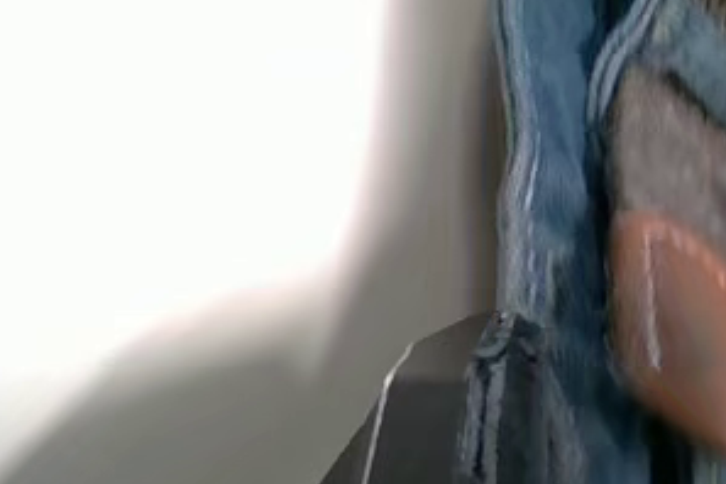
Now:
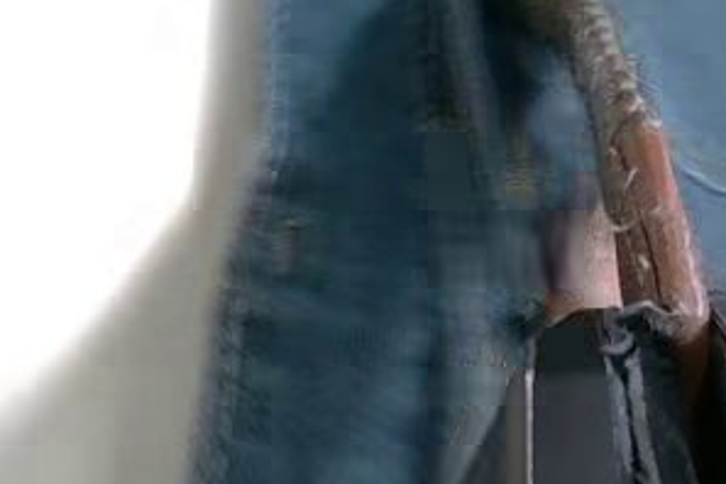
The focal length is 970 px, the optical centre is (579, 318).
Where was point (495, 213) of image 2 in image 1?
hidden
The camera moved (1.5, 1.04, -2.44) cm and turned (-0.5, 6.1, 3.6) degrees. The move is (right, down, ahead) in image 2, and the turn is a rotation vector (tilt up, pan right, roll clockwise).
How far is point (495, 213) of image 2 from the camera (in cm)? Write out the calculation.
In image 1: hidden, so can't triangulate
Depth ≈ 17.5 cm
